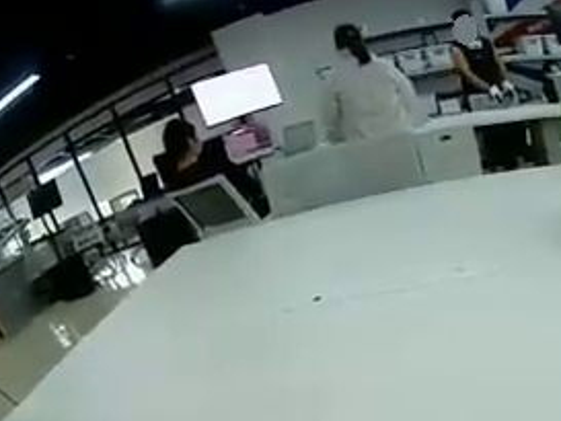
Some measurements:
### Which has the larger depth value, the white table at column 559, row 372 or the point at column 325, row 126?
the point at column 325, row 126

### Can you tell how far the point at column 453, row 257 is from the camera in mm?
619 mm

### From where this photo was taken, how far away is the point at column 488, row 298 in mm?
473 mm

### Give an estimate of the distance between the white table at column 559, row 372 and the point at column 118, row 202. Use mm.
5085 mm

